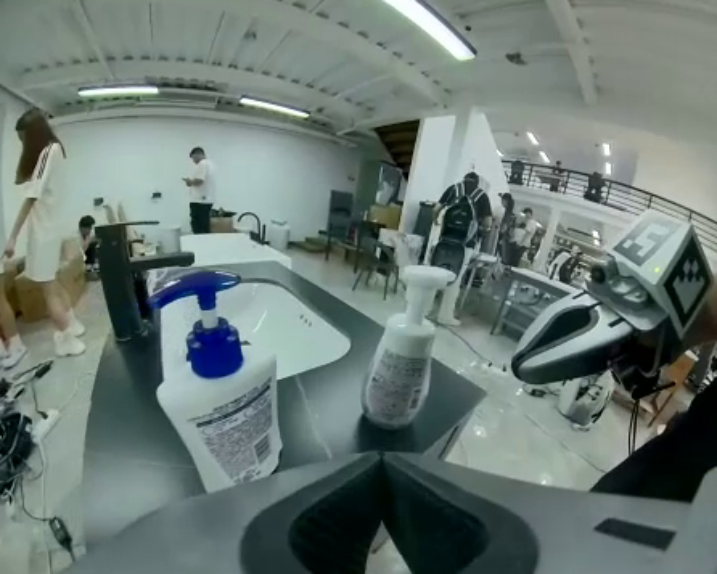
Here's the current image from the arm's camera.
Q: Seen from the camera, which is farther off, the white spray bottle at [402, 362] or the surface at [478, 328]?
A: The surface at [478, 328], by depth.
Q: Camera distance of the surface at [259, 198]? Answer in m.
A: That's 4.924 m.
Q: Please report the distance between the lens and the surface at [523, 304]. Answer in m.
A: About 2.457 m.
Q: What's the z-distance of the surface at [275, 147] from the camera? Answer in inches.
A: It's 188.0 in away.
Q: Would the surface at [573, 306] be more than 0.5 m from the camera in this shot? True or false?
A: false
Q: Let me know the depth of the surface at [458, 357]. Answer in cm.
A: That's 191.4 cm.
